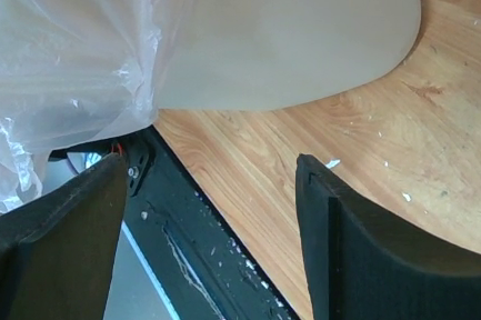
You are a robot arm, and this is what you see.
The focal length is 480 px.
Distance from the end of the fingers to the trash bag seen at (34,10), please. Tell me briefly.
Distance from the fingertips to the trash bag: 7.7 cm.

